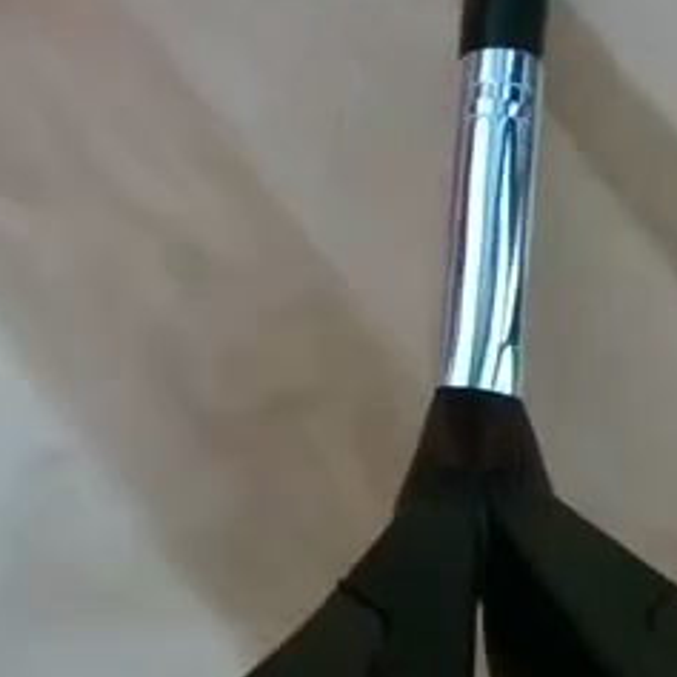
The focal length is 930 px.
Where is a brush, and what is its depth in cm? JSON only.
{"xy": [487, 261], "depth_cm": 12.3}
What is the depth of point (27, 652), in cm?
13.8
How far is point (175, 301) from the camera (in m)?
0.145
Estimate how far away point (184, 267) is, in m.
0.146
